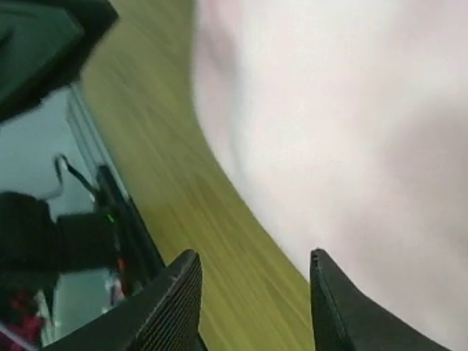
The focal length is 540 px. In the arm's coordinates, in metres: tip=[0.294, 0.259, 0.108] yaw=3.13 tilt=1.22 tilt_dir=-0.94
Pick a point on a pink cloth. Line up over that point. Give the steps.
Pink cloth: pixel (453, 51)
Going straight down, the gripper lands at: (424, 242)
Gap right in the picture ≈ 0.016 m
Gap up in the picture ≈ 0.060 m
Picture right, in the arm's axes = (cos(yaw), sin(yaw)) = (cos(3.13), sin(3.13)) = (-1.000, 0.012)
Picture up, in the arm's axes = (-sin(yaw), cos(yaw)) = (-0.012, -1.000)
Move = gap right × picture right + gap up × picture up = 0.016 × (-1.000, 0.012) + 0.060 × (-0.012, -1.000) = (-0.017, -0.060) m
Target = tip + move = (0.294, 0.259) + (-0.017, -0.060) = (0.277, 0.199) m
Distance to move = √((-0.017)² + (-0.060)²) = 0.062 m
Already lined up (within 0.02 m)? 0.062 ≥ 0.02, so no
